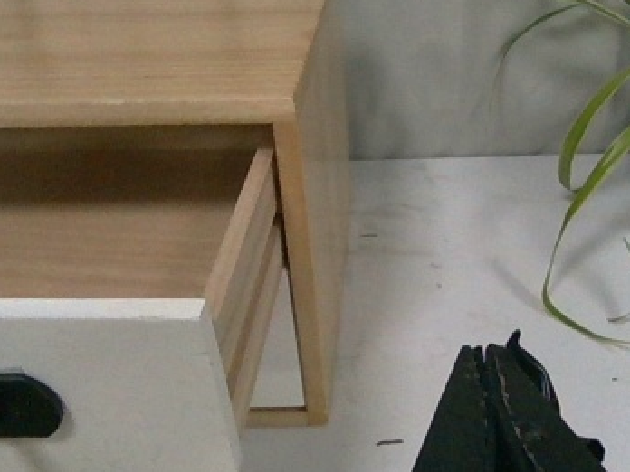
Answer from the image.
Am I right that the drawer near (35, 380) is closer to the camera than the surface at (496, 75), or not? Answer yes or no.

Yes

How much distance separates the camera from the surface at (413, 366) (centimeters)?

I'd say 47.6 cm.

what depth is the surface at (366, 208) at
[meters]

0.645 m, roughly.

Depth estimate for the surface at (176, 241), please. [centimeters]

Close to 37.9 cm.

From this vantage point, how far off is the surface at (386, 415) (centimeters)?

Somewhere near 44.2 cm.

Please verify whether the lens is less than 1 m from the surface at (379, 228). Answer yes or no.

Yes

